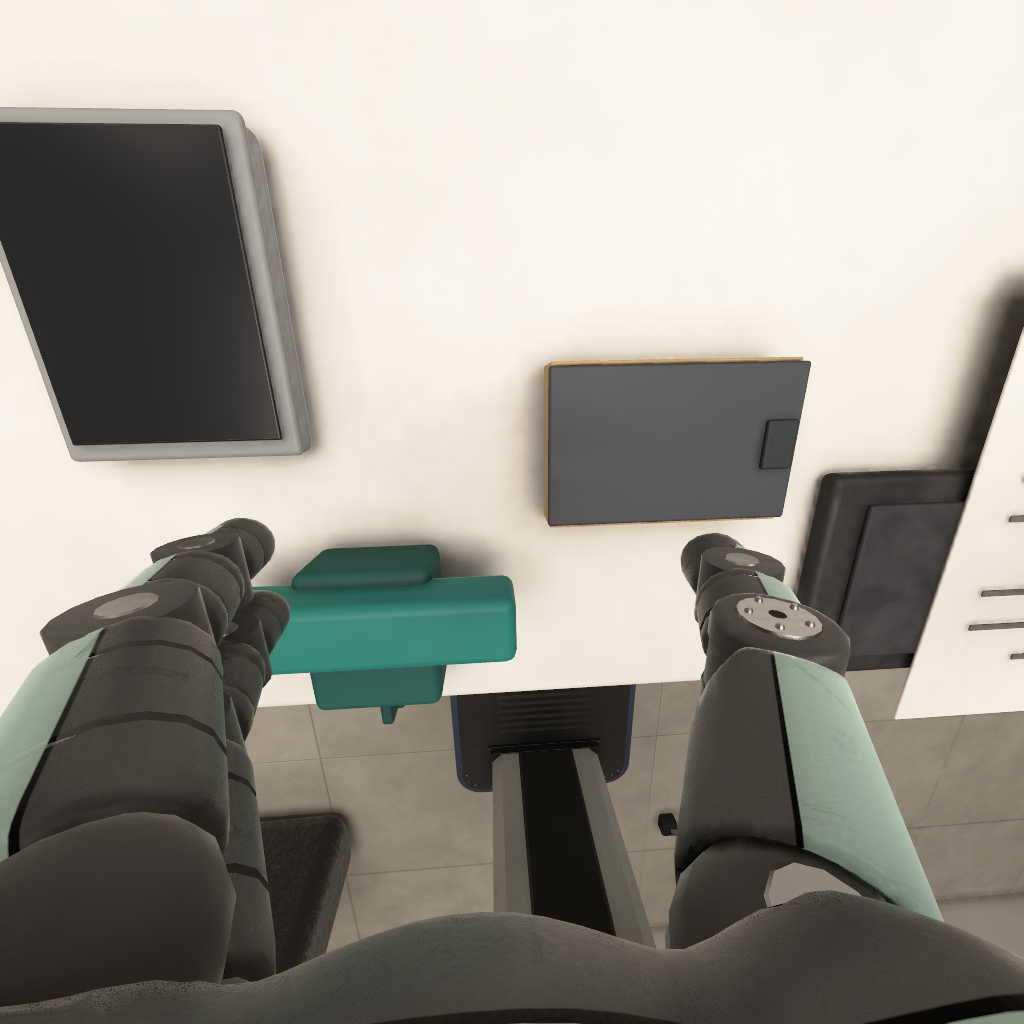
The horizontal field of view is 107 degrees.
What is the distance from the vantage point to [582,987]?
23 millimetres

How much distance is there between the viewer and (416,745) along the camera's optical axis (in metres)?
1.32

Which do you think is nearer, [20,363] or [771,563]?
[771,563]

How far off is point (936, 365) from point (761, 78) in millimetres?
253

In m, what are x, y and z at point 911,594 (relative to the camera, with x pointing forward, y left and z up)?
(0.336, -0.359, -0.074)

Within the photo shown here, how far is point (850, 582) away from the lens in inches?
13.03

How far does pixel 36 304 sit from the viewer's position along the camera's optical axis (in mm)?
232

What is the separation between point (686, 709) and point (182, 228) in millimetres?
1640

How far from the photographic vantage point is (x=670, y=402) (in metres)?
0.26

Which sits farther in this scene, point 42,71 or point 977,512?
point 977,512

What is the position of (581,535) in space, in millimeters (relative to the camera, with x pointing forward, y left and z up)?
(329, -61, -21)

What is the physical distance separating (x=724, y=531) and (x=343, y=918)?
7.367 feet

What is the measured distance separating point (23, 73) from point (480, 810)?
1.85 meters

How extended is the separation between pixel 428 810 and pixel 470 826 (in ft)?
0.60

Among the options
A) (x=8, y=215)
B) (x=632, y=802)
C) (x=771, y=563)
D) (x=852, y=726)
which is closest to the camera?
(x=852, y=726)

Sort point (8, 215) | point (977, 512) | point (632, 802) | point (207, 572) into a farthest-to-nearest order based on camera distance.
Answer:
point (632, 802)
point (977, 512)
point (8, 215)
point (207, 572)

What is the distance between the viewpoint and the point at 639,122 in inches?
9.77

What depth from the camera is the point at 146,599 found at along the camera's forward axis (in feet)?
0.26

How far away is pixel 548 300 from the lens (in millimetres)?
275

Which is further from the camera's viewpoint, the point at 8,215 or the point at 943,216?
the point at 943,216

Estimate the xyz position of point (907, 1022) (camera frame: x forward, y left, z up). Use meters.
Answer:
(0.024, -0.025, -0.032)

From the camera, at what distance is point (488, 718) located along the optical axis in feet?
3.21

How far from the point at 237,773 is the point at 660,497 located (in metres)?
0.27
